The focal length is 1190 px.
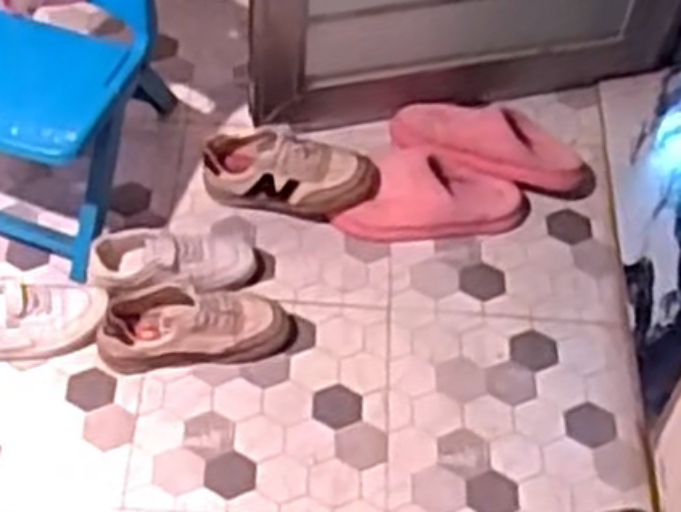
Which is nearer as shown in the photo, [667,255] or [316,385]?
[316,385]

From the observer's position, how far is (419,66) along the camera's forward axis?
170.5cm

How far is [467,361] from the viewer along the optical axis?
1522mm

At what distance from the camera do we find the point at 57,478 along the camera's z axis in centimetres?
138.3

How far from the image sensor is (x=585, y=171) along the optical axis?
165.8 centimetres

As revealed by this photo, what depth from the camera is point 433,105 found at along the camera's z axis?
1669mm

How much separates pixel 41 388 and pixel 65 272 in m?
0.176

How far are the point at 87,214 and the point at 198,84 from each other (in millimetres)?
335

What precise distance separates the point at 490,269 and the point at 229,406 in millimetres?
397

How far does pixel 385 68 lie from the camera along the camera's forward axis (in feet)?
5.543

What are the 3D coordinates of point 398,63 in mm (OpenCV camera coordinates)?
(82, -272, 1685)

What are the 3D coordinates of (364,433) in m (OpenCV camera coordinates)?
(0.028, 0.211, 1.444)

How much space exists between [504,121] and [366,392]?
0.450m

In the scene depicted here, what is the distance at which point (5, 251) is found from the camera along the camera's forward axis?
5.165ft

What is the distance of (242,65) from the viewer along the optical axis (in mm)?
1761

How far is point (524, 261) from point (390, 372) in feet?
0.839

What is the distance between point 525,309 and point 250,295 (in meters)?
0.355

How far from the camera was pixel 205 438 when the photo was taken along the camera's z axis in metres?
1.432

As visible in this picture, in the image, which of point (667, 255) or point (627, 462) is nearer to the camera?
point (627, 462)

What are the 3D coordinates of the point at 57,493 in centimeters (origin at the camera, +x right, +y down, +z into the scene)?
(-32.6, 27.3, 137.1)

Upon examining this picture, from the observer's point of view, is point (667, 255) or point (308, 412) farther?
point (667, 255)
